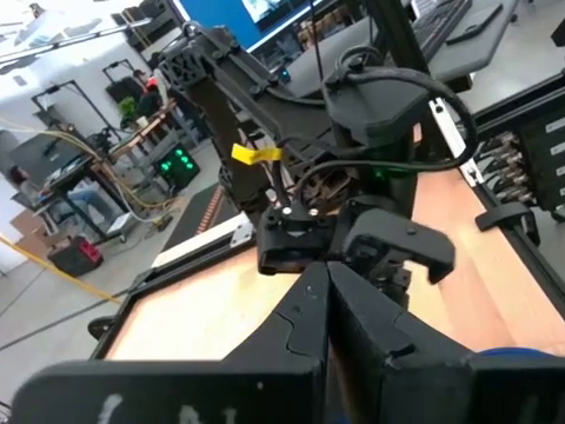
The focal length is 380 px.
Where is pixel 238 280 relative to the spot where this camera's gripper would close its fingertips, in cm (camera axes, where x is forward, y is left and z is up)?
(59.9, 9.5, -10.7)

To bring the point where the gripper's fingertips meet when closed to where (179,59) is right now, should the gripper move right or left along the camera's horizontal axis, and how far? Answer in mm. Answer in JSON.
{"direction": "left", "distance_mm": 137}

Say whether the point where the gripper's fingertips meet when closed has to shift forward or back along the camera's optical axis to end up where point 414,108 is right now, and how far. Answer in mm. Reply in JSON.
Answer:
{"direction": "forward", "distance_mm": 141}

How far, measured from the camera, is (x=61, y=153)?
4.510 m

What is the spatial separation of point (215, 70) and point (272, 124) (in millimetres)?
105

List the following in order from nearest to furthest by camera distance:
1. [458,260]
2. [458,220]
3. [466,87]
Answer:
1. [458,260]
2. [458,220]
3. [466,87]

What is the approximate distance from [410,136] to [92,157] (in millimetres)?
4927

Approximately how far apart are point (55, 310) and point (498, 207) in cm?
420.0

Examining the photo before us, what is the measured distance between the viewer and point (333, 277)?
0.092m

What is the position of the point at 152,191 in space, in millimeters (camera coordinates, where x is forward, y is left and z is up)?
(5069, 1703, 270)

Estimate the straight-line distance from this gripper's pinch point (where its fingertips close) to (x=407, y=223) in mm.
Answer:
125

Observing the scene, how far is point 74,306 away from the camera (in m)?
3.525

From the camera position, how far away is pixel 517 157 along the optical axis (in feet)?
2.084

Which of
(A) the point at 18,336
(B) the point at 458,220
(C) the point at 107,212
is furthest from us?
(C) the point at 107,212

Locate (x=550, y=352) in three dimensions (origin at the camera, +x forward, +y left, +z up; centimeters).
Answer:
(31.6, -23.1, -12.2)

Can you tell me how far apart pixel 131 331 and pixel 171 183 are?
439.7cm

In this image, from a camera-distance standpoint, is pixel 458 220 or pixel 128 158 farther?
pixel 128 158

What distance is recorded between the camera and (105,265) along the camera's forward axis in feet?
13.913

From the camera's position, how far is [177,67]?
1.537 ft

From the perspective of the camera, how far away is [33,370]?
9.922 ft

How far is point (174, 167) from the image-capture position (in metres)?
5.068

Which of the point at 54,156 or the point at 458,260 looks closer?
the point at 458,260

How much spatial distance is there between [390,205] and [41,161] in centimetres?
492.8

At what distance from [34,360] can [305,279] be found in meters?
3.866

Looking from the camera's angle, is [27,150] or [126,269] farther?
[27,150]

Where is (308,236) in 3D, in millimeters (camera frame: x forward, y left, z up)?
(281, -20, -18)

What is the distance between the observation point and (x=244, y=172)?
27.07 inches
